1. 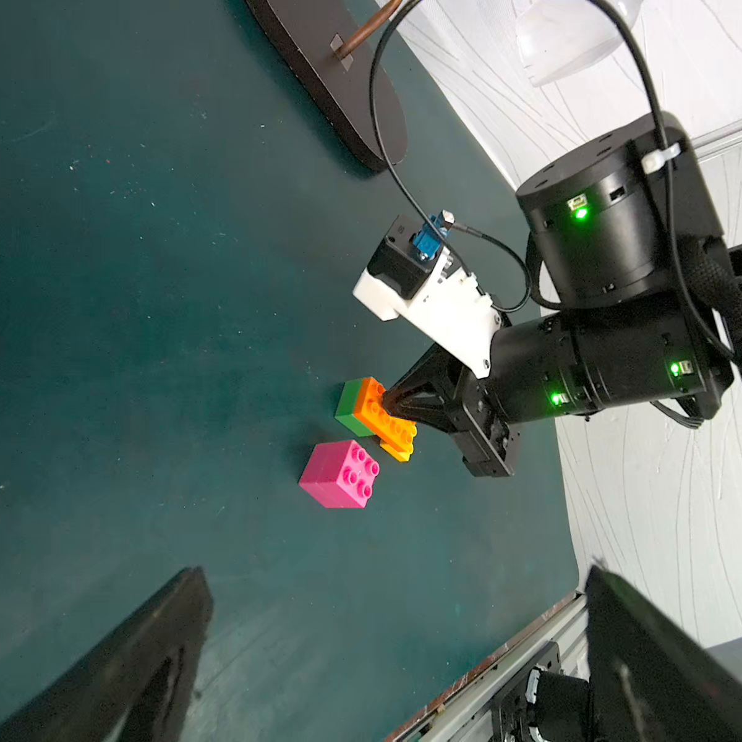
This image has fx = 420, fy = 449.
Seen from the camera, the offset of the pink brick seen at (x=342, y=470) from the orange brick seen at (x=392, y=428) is 3.0 centimetres to the left, 1.7 centimetres down and 5.0 centimetres back.
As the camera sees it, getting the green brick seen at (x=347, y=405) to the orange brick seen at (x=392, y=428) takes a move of 3.4 centimetres to the right, 1.6 centimetres down and 0.0 centimetres back.
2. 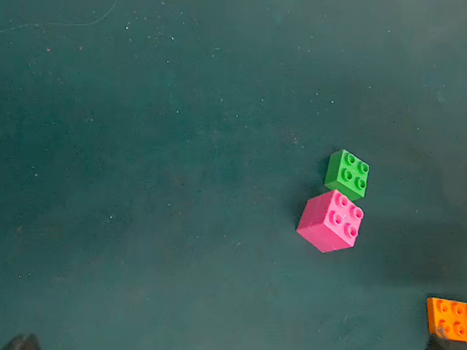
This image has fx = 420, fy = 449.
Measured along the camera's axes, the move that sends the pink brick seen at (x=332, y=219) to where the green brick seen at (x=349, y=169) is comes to 2.6 centimetres to the right, 3.1 centimetres up and 4.8 centimetres forward.
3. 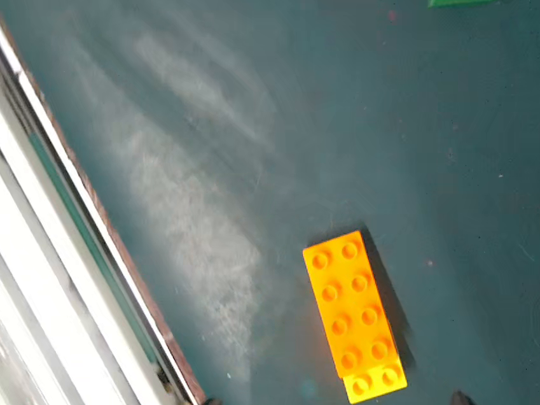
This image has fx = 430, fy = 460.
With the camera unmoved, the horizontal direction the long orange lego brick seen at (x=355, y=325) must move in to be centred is left.
